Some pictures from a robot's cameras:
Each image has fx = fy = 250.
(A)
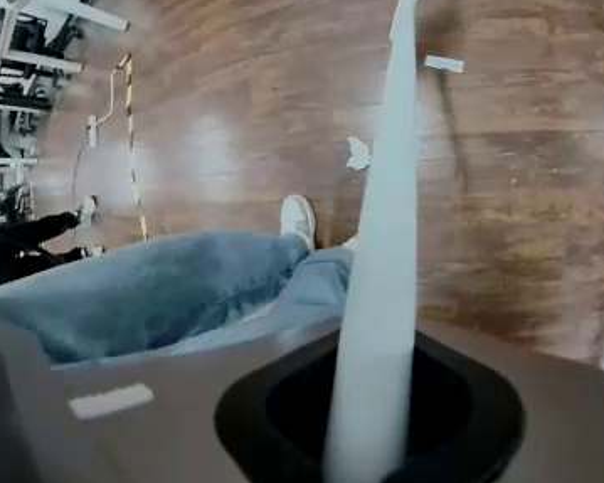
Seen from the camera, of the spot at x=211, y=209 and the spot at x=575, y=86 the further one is the spot at x=211, y=209.
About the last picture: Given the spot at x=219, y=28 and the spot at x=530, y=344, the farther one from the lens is the spot at x=219, y=28.
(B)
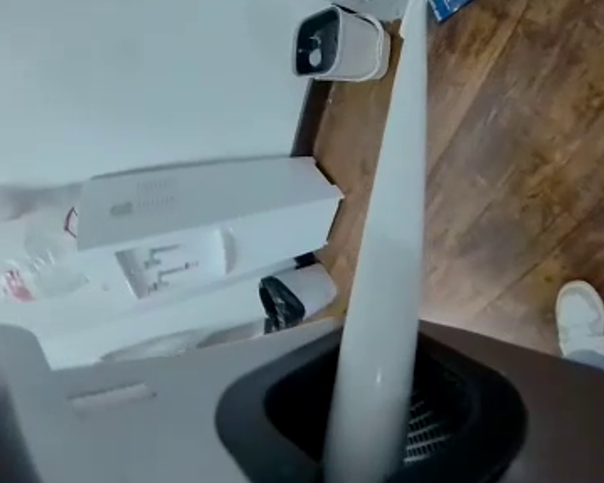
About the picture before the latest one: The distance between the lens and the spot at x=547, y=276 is 46.4 cm.
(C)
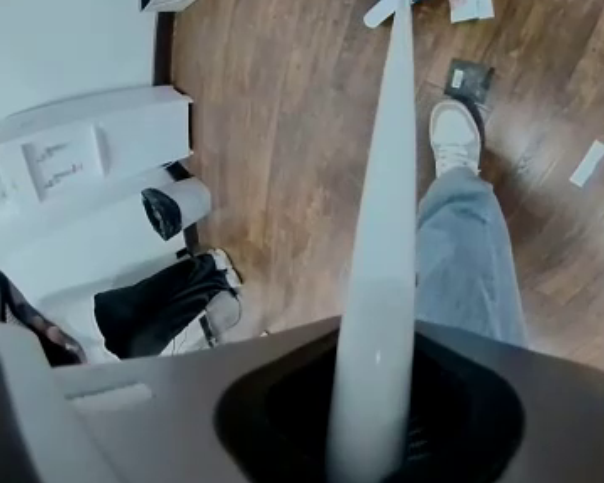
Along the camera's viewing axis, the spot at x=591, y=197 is 29.4 cm out.
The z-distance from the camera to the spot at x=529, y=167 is 36.4 cm.
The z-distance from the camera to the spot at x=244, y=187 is 110.7 cm.
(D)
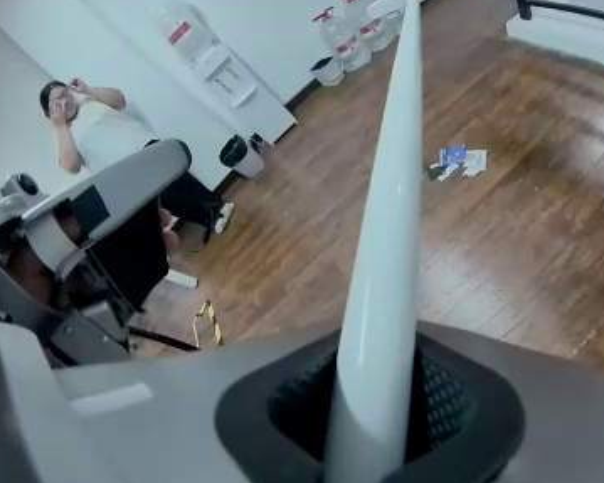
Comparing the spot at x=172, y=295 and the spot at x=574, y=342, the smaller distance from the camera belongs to the spot at x=574, y=342.
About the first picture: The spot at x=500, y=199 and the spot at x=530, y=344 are 44.2 cm apart.
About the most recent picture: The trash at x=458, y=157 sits 87.2 cm from the camera.
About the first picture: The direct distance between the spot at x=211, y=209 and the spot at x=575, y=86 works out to 124.4 cm.
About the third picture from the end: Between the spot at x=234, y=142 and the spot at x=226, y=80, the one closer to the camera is the spot at x=226, y=80.
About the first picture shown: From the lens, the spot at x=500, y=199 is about 48.7 cm away.
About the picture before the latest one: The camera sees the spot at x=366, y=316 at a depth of 8.9 cm.
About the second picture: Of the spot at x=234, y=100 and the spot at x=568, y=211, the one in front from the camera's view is the spot at x=568, y=211.
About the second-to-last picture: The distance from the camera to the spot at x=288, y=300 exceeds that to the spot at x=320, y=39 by 80.9 cm.
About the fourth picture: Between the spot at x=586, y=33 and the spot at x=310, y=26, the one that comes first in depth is the spot at x=586, y=33.
